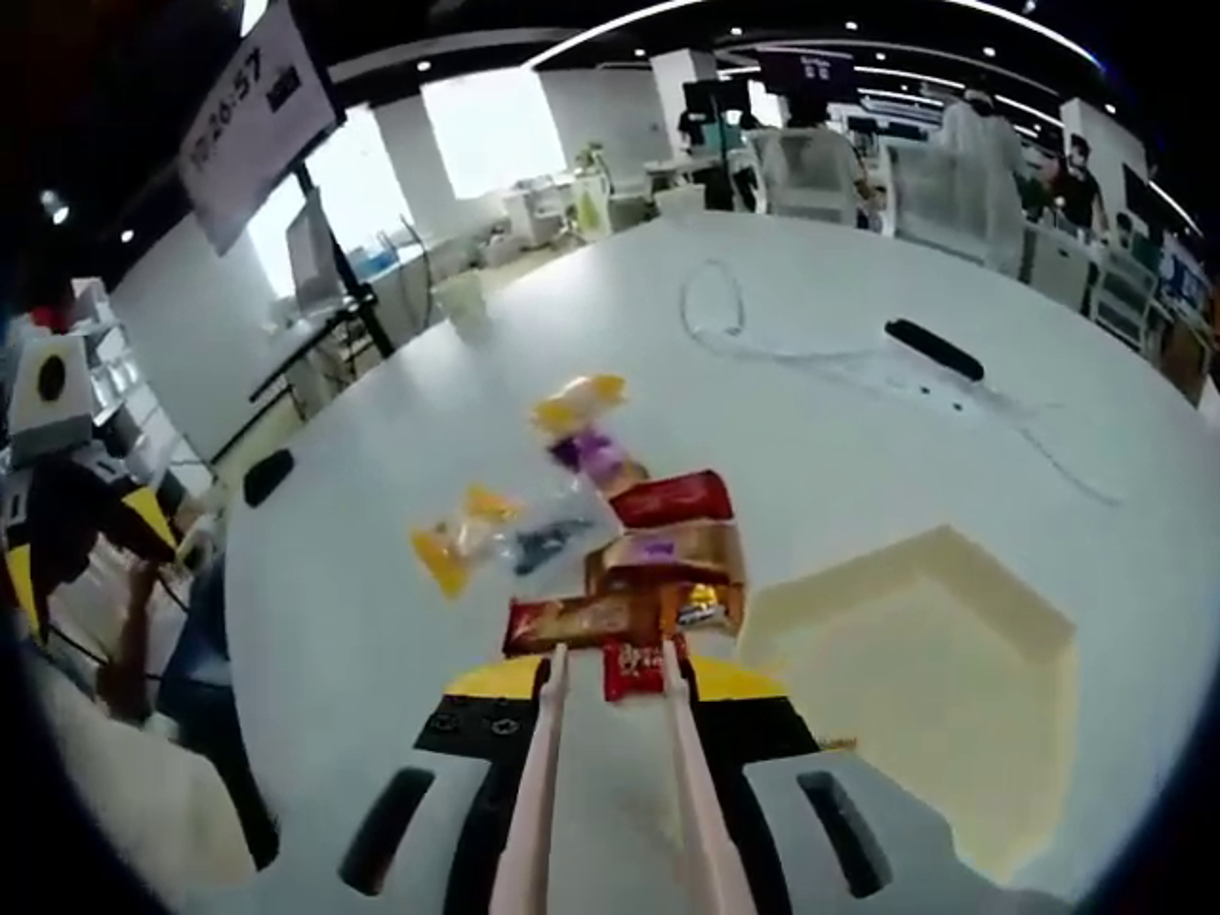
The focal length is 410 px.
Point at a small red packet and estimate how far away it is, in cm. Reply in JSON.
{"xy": [696, 496], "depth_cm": 23.7}
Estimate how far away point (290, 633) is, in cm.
23.3
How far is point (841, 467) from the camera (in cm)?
23.9
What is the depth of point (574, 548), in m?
0.229
